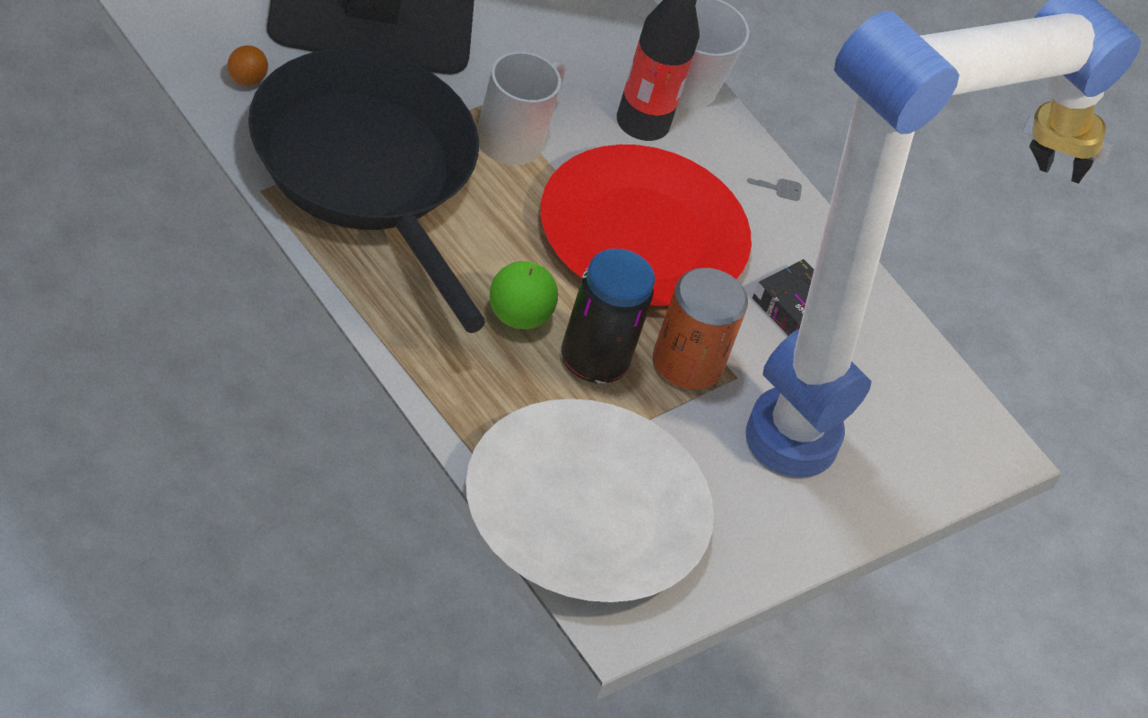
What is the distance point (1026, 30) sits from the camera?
2.744 metres

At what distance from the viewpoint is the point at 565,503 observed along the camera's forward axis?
295.1 centimetres

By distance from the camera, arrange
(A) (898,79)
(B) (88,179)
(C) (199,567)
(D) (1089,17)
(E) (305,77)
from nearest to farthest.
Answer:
(A) (898,79) < (D) (1089,17) < (E) (305,77) < (C) (199,567) < (B) (88,179)

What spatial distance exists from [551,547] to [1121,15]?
218.7 centimetres

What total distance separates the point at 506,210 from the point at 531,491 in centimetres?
36.9

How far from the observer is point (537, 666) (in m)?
3.771

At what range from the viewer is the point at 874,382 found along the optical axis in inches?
123.61

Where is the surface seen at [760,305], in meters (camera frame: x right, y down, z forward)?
(0.193, -0.055, 3.174)

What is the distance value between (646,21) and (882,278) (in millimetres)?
367

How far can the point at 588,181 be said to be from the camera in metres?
3.224

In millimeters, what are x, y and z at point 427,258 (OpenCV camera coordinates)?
(-146, -100, 3049)

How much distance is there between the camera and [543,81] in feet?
10.573

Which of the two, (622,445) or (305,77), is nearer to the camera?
(622,445)

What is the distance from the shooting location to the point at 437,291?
3097mm

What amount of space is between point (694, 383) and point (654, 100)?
35.2 cm

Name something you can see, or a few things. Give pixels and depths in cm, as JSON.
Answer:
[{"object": "can", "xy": [700, 328], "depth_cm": 300.6}]

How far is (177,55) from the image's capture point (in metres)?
3.238

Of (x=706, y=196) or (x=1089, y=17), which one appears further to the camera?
(x=706, y=196)
